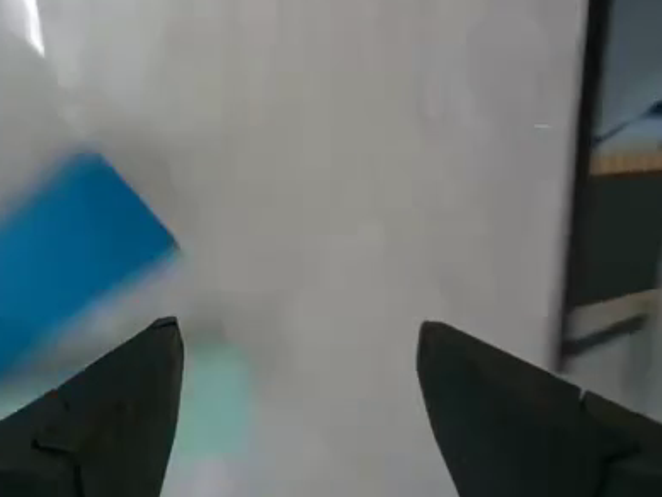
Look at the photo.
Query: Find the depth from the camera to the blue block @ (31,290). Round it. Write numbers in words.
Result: twelve centimetres
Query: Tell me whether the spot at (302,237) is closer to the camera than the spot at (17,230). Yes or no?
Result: no
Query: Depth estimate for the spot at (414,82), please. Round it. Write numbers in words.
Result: twenty centimetres
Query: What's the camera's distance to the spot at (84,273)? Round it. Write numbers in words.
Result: thirteen centimetres
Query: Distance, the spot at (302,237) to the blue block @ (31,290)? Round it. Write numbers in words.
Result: nine centimetres
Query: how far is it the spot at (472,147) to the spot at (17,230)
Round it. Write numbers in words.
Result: seventeen centimetres
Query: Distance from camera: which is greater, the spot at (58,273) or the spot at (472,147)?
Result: the spot at (472,147)
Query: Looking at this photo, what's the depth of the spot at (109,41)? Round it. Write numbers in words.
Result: fourteen centimetres
